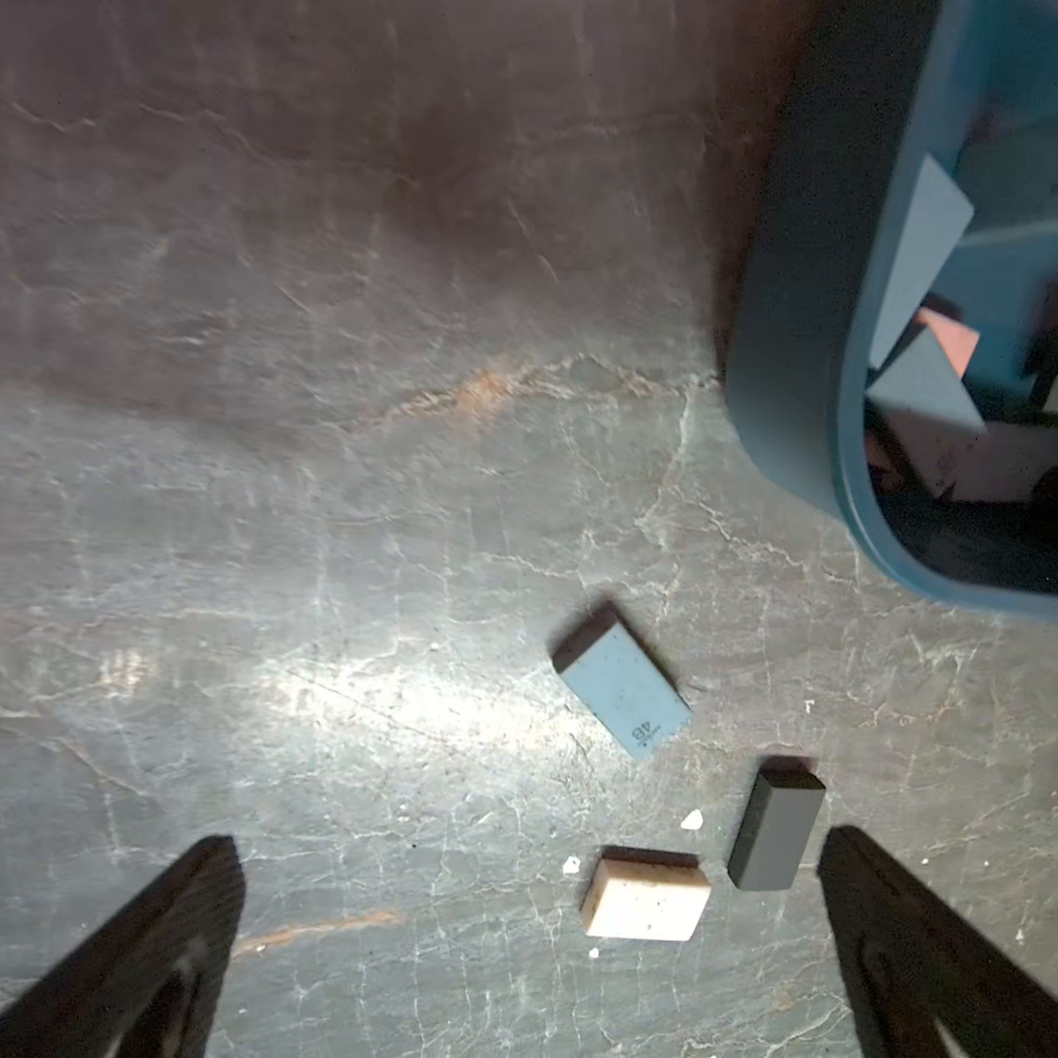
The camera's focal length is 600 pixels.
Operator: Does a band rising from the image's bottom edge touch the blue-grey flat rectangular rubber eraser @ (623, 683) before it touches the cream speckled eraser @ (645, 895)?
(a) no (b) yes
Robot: a
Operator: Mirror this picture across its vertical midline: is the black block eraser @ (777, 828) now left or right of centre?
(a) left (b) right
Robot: a
